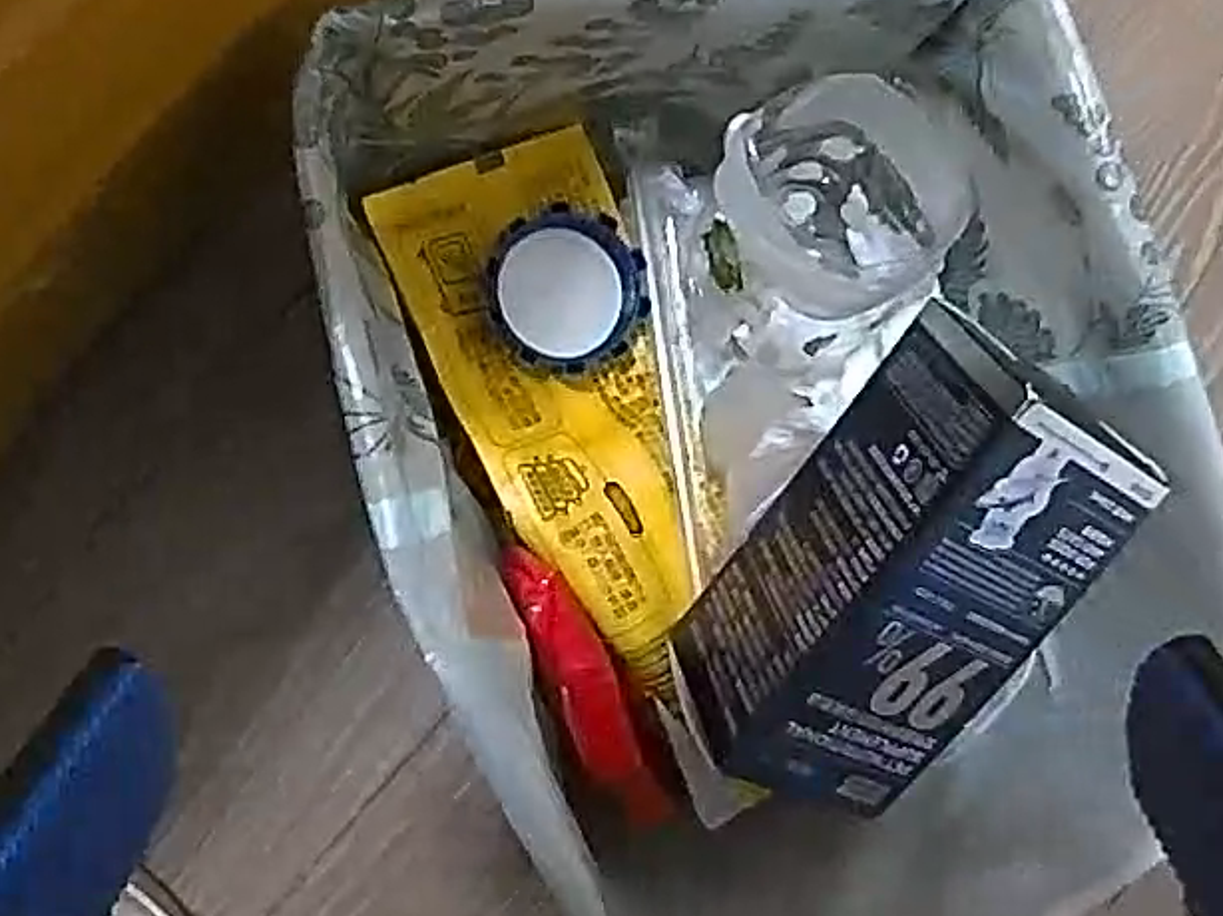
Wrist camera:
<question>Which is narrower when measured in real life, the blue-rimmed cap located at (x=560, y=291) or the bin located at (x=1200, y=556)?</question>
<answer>The blue-rimmed cap.</answer>
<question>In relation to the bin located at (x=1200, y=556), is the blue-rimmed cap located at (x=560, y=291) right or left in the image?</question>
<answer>Left.</answer>
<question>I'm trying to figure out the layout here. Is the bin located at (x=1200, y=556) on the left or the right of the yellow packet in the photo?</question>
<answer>Right.</answer>
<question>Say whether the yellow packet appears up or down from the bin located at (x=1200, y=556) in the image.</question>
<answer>Up.</answer>
